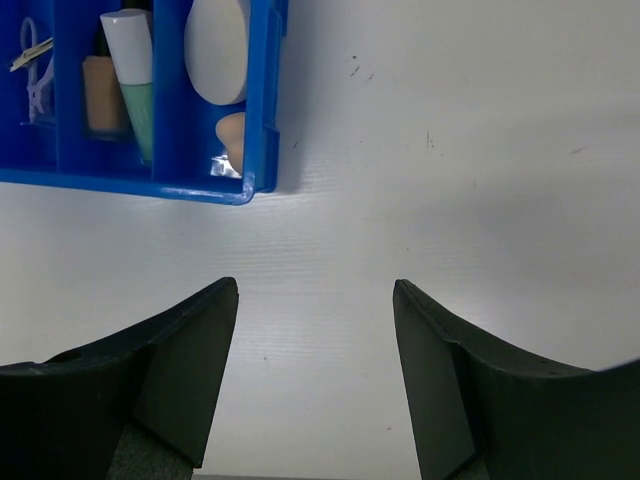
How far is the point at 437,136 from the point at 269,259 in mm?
187

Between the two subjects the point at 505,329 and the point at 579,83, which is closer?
the point at 579,83

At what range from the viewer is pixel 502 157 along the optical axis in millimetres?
331

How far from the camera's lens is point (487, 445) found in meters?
0.063

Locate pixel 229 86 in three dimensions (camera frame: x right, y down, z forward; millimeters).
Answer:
(-79, -119, 309)

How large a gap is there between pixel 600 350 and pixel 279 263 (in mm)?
302

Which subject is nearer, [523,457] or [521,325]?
[523,457]

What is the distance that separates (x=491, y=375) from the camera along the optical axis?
0.197ft

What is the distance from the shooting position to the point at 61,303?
408 millimetres

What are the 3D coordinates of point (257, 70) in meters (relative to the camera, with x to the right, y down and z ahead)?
(-0.049, -0.114, 0.266)

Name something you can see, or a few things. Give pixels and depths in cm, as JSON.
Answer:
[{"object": "tray", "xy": [262, 100], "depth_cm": 26.9}]

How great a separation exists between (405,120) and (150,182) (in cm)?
21.1

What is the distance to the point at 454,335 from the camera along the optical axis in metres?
0.089

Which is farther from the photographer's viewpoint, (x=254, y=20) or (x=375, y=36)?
(x=375, y=36)

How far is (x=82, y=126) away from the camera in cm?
33.5

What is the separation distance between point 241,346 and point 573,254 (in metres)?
0.319

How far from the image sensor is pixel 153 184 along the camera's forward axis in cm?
28.5

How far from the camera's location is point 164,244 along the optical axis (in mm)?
382
